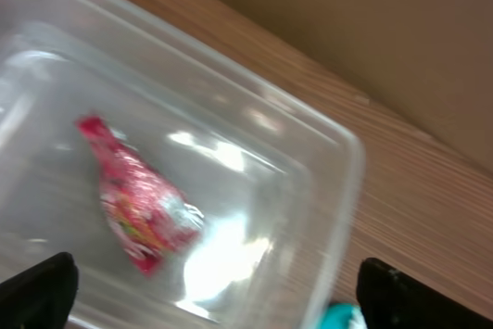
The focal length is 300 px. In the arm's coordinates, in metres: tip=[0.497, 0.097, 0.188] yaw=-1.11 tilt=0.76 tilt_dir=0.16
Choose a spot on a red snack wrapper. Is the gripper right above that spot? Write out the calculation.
Red snack wrapper: pixel (155, 221)
Where the gripper would land: (162, 253)
Gap right in the image ≈ -0.008 m
Gap up in the image ≈ 0.026 m
Image right, in the arm's axes = (cos(yaw), sin(yaw)) = (cos(-1.11), sin(-1.11)) = (0.445, -0.896)
Image up, in the arm's axes = (-sin(yaw), cos(yaw)) = (0.896, 0.445)
Move = gap right · image right + gap up · image up = -0.008 · (0.445, -0.896) + 0.026 · (0.896, 0.445) = (0.020, 0.019) m
New position = tip + move = (0.497, 0.097) + (0.020, 0.019) = (0.517, 0.116) m
Length of the move = √(0.020² + 0.019²) = 0.028 m
Lined up (within 0.02 m)? 0.028 ≥ 0.02, so no
